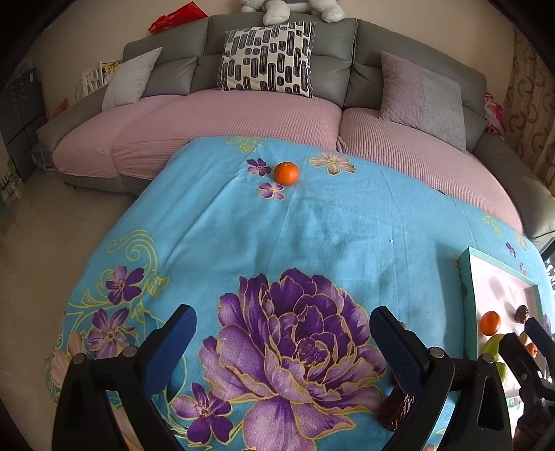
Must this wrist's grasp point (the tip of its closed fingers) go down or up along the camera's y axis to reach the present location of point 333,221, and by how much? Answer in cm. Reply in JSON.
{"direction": "up", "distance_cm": 6.7}

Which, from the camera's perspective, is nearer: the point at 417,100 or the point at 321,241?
the point at 321,241

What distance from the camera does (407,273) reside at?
0.793 feet

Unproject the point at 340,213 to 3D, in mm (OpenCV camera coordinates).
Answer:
(85, -44, 293)

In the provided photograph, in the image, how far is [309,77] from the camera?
0.707 m

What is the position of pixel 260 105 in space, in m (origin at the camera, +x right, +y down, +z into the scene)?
(-0.066, -0.438, 0.566)

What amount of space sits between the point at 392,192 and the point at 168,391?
428 mm

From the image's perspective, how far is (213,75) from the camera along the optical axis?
2.534 feet

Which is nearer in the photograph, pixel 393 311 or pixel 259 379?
pixel 259 379

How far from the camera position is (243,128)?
0.477m

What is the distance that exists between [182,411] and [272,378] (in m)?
0.092

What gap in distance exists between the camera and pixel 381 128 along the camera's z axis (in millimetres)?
558

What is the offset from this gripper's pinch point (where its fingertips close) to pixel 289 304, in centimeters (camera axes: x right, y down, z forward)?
(0.8, 2.5, 7.7)

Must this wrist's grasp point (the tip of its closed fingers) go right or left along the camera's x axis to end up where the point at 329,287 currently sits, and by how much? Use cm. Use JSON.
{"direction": "right", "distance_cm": 5.2}

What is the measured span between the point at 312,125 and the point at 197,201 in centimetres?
39.7

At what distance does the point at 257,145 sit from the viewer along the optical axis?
384 millimetres

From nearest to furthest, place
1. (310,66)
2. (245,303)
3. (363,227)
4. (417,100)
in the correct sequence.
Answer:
(245,303) → (363,227) → (417,100) → (310,66)

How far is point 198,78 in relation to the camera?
807mm

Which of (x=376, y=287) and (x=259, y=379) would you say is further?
(x=376, y=287)

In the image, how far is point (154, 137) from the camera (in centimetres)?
50.9

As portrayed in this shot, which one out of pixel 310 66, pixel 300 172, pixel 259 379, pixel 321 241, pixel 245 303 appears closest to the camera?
pixel 259 379

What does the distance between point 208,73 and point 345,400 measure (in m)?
1.267

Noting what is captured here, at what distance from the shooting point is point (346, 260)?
247 mm

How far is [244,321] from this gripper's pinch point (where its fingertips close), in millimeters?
81

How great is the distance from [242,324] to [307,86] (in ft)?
2.792

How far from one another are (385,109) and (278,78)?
1.368ft

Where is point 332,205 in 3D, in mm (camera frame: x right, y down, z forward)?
(75, -58, 303)
